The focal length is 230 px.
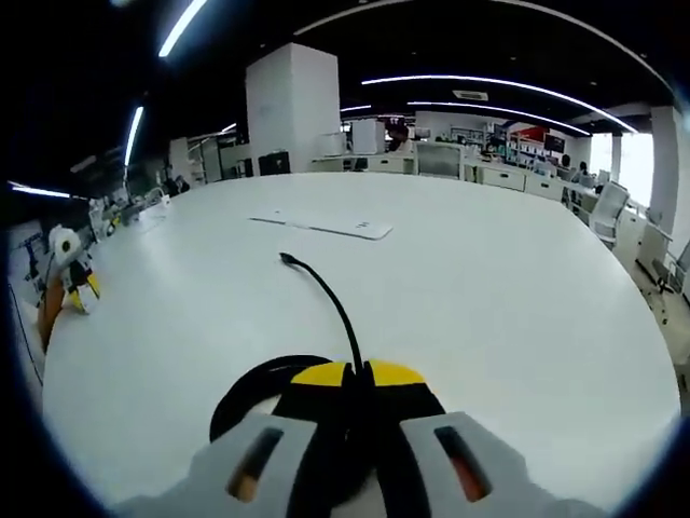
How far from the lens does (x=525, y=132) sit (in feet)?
13.229

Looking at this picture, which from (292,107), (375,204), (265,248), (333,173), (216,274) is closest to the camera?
(216,274)

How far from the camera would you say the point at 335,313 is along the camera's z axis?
6.84 inches

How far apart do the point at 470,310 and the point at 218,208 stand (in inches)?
26.99

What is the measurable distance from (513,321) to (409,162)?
2101mm

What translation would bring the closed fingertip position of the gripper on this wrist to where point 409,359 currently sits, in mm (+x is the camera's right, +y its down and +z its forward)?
(21, 5, 3)

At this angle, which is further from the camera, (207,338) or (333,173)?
(333,173)

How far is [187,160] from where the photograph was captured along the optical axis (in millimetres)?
4298

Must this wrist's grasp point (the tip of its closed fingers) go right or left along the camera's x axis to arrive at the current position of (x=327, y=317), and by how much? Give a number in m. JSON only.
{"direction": "left", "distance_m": 0.034}

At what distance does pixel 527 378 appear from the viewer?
0.330 ft

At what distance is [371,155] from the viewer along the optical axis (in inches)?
83.04

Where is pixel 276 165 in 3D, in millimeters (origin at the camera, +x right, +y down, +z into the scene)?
(-1000, -1212, 2495)

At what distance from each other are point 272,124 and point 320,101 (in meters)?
0.757

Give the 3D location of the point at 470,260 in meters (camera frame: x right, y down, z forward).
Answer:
(0.126, -0.004, 0.232)

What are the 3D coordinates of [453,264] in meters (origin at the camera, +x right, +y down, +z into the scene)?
(0.102, 0.001, 0.226)

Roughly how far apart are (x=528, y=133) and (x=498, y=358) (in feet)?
22.668

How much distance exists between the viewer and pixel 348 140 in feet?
8.109

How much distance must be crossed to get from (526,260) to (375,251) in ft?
0.631

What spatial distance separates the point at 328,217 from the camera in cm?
37.9

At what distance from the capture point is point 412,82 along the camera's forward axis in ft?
12.890

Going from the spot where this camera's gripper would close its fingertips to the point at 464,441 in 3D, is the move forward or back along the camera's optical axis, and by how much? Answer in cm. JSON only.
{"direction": "back", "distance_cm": 8.2}

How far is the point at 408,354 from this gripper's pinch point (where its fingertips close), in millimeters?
22

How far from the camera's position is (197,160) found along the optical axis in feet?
14.967

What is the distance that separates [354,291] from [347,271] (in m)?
0.036

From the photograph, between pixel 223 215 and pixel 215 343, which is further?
pixel 223 215

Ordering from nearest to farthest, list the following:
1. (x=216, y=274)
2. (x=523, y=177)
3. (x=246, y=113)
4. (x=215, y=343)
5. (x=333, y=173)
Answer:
(x=215, y=343) < (x=216, y=274) < (x=333, y=173) < (x=523, y=177) < (x=246, y=113)
